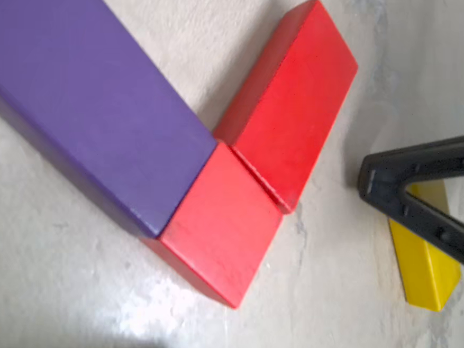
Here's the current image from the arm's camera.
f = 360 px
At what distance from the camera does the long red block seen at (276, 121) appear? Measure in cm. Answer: About 10.3 cm.
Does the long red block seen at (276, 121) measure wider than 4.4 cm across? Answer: No
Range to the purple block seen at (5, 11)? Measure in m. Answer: 0.063 m.
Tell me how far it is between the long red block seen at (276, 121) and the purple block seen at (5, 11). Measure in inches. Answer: roughly 2.8 in
